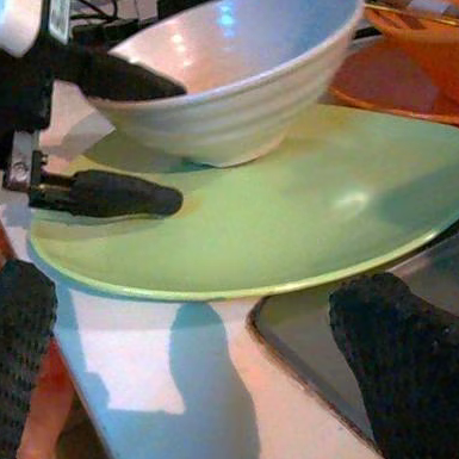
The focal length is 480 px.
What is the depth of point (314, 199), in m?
0.235
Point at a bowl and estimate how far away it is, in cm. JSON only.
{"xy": [255, 54], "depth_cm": 30.6}
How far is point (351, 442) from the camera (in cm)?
14.0
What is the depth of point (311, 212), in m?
0.225
